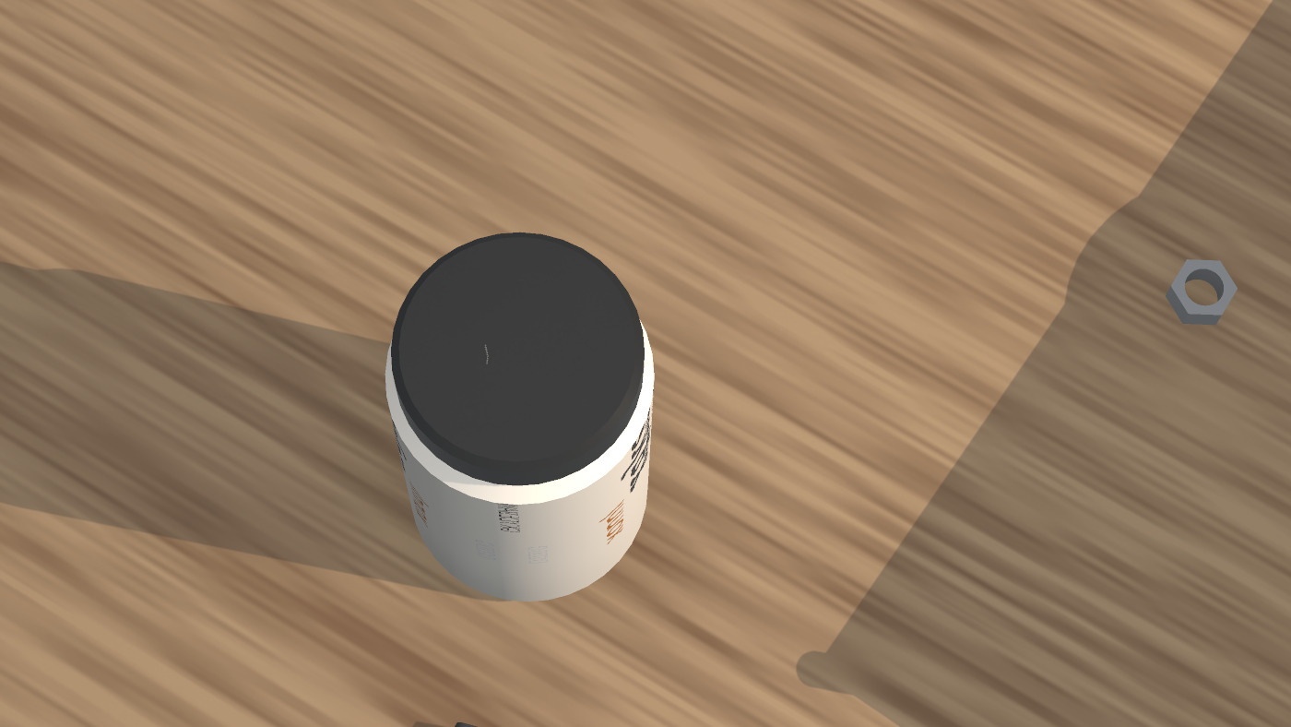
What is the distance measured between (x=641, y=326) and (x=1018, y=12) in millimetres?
213

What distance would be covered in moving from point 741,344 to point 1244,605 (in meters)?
0.153

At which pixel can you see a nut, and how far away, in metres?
[1212, 277], 0.800 metres

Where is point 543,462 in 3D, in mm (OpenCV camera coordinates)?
(-23, 23, 660)

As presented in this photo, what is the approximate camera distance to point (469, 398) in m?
0.663

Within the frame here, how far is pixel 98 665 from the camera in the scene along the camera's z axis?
2.509 ft

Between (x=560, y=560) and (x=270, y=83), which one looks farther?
(x=270, y=83)

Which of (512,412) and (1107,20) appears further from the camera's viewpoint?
(1107,20)

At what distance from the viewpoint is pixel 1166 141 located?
81.8cm

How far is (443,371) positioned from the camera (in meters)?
0.665

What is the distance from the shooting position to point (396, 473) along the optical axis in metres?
0.783

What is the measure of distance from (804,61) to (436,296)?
7.60 inches

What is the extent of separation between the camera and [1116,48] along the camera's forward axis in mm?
827

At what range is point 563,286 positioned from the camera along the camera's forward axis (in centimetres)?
67.2

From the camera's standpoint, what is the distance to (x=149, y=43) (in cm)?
82.3

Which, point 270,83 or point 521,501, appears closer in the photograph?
point 521,501

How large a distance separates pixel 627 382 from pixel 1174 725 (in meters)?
0.198

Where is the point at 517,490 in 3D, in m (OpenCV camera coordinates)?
(-0.030, 0.030, 0.674)
